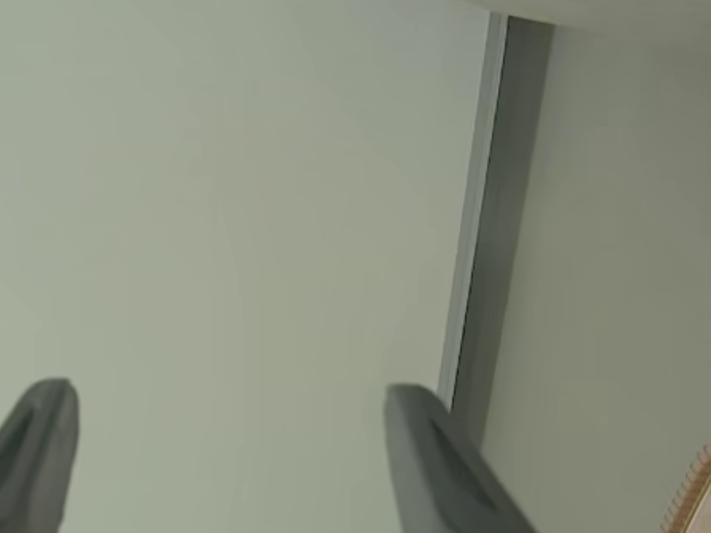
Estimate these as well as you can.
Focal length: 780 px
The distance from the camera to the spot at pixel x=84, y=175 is 0.72 meters.
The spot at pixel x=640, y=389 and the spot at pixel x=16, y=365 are 0.59 meters apart.
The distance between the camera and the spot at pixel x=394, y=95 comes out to 0.79 meters.
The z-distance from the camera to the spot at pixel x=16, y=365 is 0.75 meters.
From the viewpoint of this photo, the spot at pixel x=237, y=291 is 0.80 meters away.
